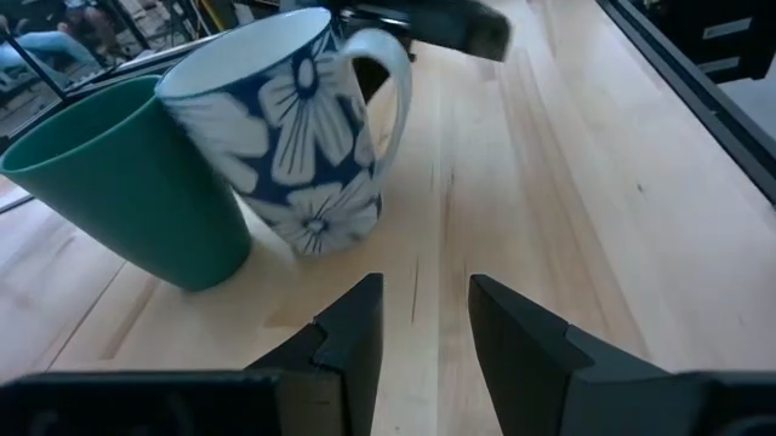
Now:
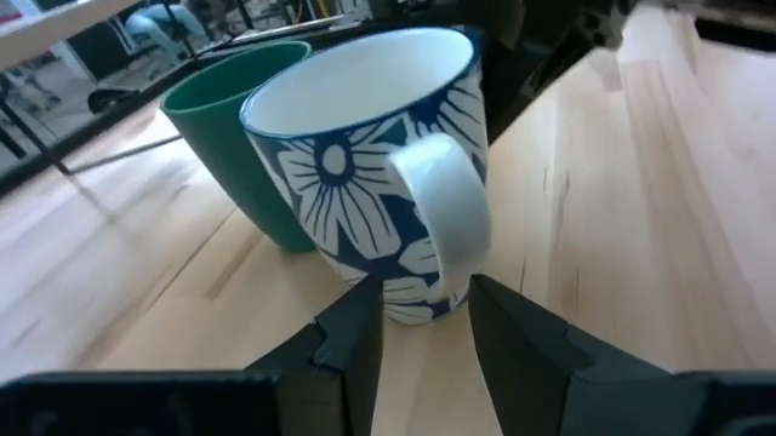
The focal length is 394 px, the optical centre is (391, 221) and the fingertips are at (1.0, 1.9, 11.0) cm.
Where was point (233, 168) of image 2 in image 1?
[114, 218]
